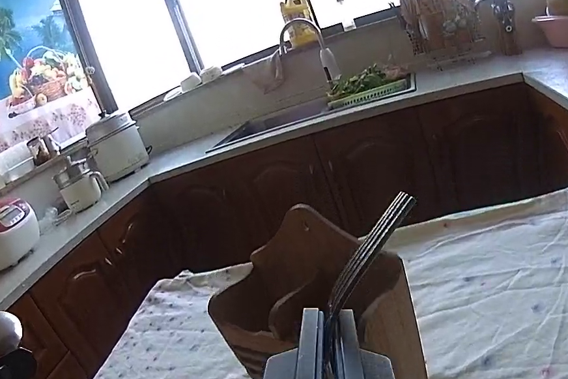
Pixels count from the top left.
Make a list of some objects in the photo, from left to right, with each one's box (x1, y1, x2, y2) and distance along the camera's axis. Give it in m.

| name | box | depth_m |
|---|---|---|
| white red rice cooker | [86, 112, 149, 182] | 1.714 |
| green leafy vegetable | [328, 64, 399, 99] | 1.354 |

